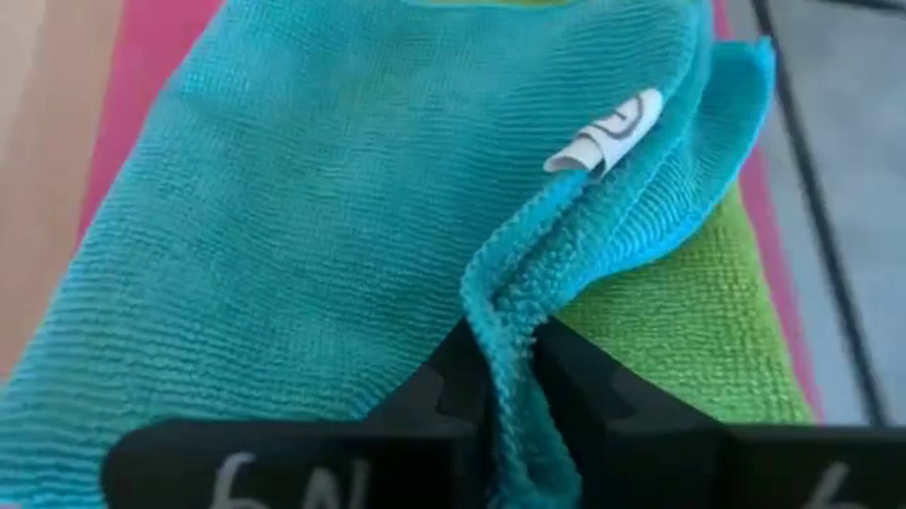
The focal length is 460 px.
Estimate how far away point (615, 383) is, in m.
0.067
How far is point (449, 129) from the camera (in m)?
0.133
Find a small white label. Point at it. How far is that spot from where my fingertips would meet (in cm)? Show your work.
Where the fingertips would meet: pixel (494, 333), depth ≈ 10.9 cm
Small white label: pixel (610, 130), depth ≈ 10.5 cm
Ahead = object depth − fingertip depth = 10.5 − 10.9 = -0.4 cm
Right of the fingertips ≈ 2.6 cm
Down from the fingertips ≈ -4.7 cm
Distance = √(ahead² + right² + down²) = √((-0.4)² + 2.6² + (-4.7)²) = 5.4 cm
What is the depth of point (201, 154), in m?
0.127
